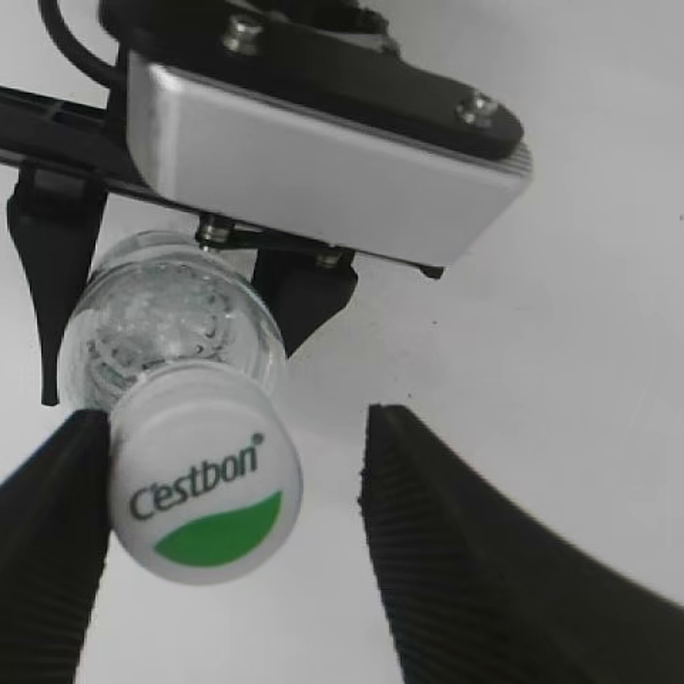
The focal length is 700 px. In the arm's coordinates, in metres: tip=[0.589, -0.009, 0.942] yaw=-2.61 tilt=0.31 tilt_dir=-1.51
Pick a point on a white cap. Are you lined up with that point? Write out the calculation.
White cap: at (207, 485)
Going straight down, the gripper lands at: (242, 460)
Offset right in the picture ~ -0.006 m
Offset up in the picture ~ -0.005 m
Picture right, in the arm's axes = (cos(yaw), sin(yaw)) = (cos(-2.61), sin(-2.61)) = (-0.862, -0.507)
Picture up, in the arm's axes = (-sin(yaw), cos(yaw)) = (0.507, -0.862)
Move = offset right * picture right + offset up * picture up = -0.006 * (-0.862, -0.507) + (-0.005) * (0.507, -0.862) = (0.003, 0.007) m
New position = tip + move = (0.589, -0.009) + (0.003, 0.007) = (0.592, -0.002) m
Length of the move = sqrt(0.003**2 + 0.007**2) = 0.008 m
Lined up (within 0.02 m)? 0.008 < 0.02, so yes
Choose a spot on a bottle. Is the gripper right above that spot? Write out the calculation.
Bottle: at (171, 348)
Going straight down, the gripper lands at: (242, 460)
Offset right in the picture ~ -0.009 m
Offset up in the picture ~ 0.010 m
Picture right, in the arm's axes = (cos(yaw), sin(yaw)) = (cos(-2.61), sin(-2.61)) = (-0.862, -0.507)
Picture up, in the arm's axes = (-sin(yaw), cos(yaw)) = (0.507, -0.862)
Move = offset right * picture right + offset up * picture up = -0.009 * (-0.862, -0.507) + 0.010 * (0.507, -0.862) = (0.013, -0.004) m
New position = tip + move = (0.589, -0.009) + (0.013, -0.004) = (0.602, -0.013) m
Length of the move = sqrt(0.013**2 + (-0.004)**2) = 0.014 m
Lined up (within 0.02 m)? 0.014 < 0.02, so yes
